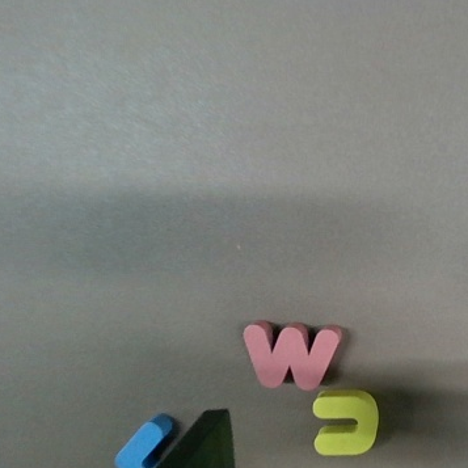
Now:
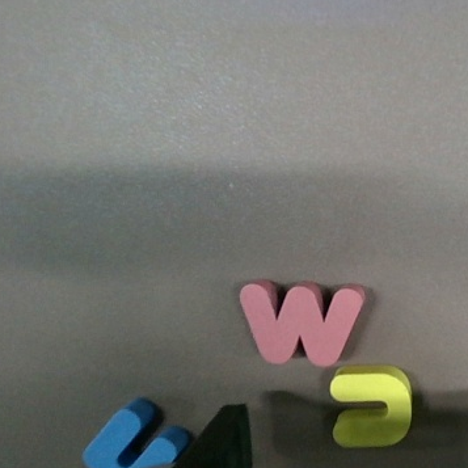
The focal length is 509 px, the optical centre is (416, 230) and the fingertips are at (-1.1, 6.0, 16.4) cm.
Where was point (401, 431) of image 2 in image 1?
[369, 443]
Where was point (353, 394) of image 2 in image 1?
[331, 413]
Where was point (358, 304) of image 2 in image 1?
[335, 342]
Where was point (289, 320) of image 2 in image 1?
[281, 354]
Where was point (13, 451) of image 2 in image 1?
[58, 455]
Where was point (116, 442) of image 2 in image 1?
[141, 449]
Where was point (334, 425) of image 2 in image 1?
[316, 437]
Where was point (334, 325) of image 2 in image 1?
[317, 358]
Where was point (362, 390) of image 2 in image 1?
[338, 409]
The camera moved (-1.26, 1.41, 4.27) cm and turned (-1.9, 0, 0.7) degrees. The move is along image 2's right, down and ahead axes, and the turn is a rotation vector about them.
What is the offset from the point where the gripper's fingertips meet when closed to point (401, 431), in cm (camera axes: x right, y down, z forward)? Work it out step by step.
Same point in image 1: (369, 443)
Lens distortion: small
Without the rotation = (369, 443) rotated by (1.9, 0, -0.7) degrees = (372, 424)
Shift in x = 372 − 401 = -29 px
Pixels from centre = 372 − 416 = -44 px
Depth = (focal length × move right − pixels from centre × move ahead) ÷ shift = (509 × (-1.26) − (-44) × 4.27) ÷ (-29) = (-641.34 − (-187.88)) ÷ (-29) = -453.46 ÷ (-29) = 15.6 cm
Right of the camera = (x − centre x) × depth ÷ focal length = (401 − 416) × 15.6 ÷ 509 = -0.5 cm
Down from the camera = (y − centre y) × depth ÷ focal length = (431 − 230) × 15.6 ÷ 509 = 6.2 cm
Offset = (right, down, depth) − fingertips = (-0.5, 6.2, 15.6) − (-1.1, 6.0, 16.4) = (0.6, 0.2, -0.8) cm
Between the fingers? yes
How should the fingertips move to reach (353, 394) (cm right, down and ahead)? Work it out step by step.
Same point in image 1: (331, 413)
Lens distortion: small
Without the rotation = (331, 413) rotated by (1.9, 0, -0.7) degrees = (334, 395)
Shift in x = 334 − 353 = -19 px
Pixels from centre = 334 − 416 = -82 px
Depth = (focal length × move right − pixels from centre × move ahead) ÷ shift = (509 × (-1.26) − (-82) × 4.27) ÷ (-19) = (-641.34 − (-350.14)) ÷ (-19) = -291.2 ÷ (-19) = 15.3 cm
Right of the camera = (x − centre x) × depth ÷ focal length = (353 − 416) × 15.3 ÷ 509 = -1.9 cm
Down from the camera = (y − centre y) × depth ÷ focal length = (394 − 230) × 15.3 ÷ 509 = 4.9 cm
Offset = (right, down, depth) − fingertips = (-1.9, 4.9, 15.3) − (-1.1, 6.0, 16.4) = (-0.8, -1.1, -1.1) cm
Between the fingers? maybe
